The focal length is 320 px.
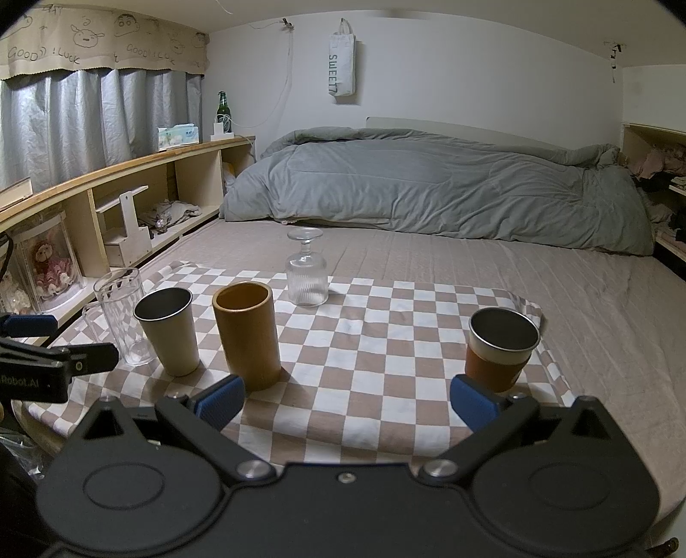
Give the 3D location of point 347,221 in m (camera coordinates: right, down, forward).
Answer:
(-0.011, -0.275, 1.133)

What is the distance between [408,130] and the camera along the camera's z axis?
4.183 ft

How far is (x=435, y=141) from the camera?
1244mm

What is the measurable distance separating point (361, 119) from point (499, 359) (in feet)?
4.468

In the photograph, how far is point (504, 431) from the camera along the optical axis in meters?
0.065

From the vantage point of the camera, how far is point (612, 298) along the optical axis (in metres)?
0.703

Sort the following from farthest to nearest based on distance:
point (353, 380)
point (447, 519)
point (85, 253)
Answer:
point (85, 253) > point (353, 380) > point (447, 519)

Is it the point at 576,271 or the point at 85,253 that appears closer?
the point at 85,253

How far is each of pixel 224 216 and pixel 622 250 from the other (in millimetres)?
1652

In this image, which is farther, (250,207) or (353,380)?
(250,207)

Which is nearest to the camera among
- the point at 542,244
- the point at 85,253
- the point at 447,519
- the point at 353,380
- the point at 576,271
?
the point at 447,519

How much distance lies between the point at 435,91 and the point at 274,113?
777mm

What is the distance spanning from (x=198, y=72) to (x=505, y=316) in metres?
1.740

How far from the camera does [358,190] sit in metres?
1.105

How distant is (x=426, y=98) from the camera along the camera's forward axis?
1228mm

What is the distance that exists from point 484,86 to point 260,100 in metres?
1.077

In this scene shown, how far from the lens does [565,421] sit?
65mm

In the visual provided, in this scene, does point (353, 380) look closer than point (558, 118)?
Yes

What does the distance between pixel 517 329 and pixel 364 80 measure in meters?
1.367

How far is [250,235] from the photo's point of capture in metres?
1.048

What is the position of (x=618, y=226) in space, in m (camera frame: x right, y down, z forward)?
(1.114, -0.294, 0.946)

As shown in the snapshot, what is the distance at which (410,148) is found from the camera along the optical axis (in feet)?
3.959

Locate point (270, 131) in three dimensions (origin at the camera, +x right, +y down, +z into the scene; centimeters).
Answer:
(-39.3, -82.1, 139.1)
